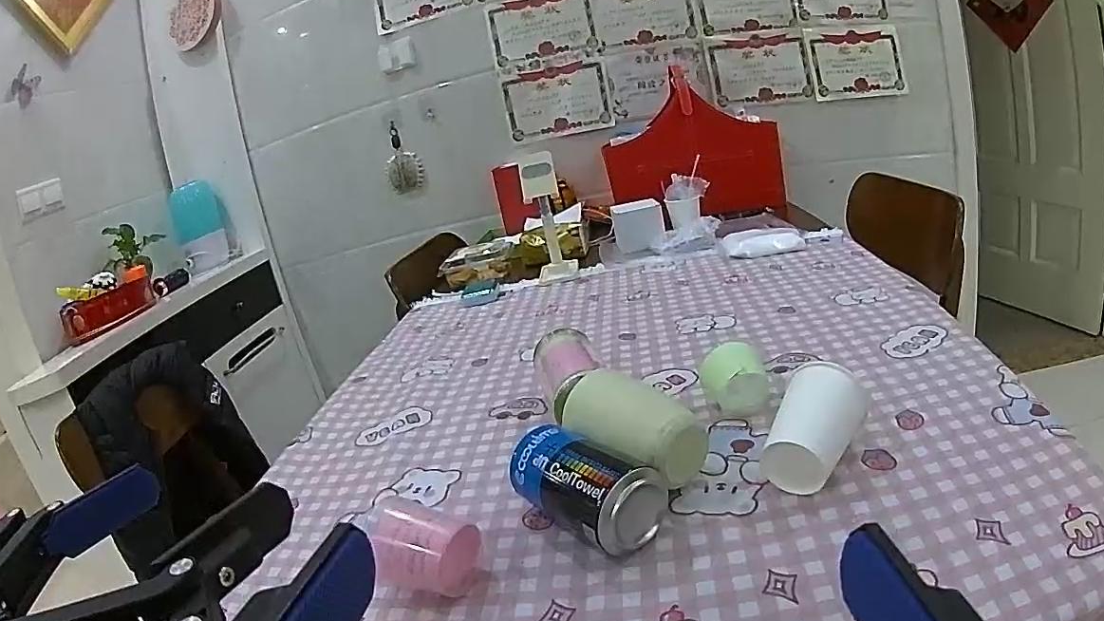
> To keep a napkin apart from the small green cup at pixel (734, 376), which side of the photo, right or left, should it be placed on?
Left
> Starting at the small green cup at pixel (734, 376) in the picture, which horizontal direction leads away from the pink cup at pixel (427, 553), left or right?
Right
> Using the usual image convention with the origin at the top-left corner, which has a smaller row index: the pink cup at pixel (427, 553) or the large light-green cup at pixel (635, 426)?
The large light-green cup
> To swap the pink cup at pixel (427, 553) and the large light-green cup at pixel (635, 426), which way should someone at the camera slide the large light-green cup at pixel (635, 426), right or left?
Left
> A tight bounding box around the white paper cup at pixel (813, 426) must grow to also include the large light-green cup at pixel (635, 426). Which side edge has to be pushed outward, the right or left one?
Left
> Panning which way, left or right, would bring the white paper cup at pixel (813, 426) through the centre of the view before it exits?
Right
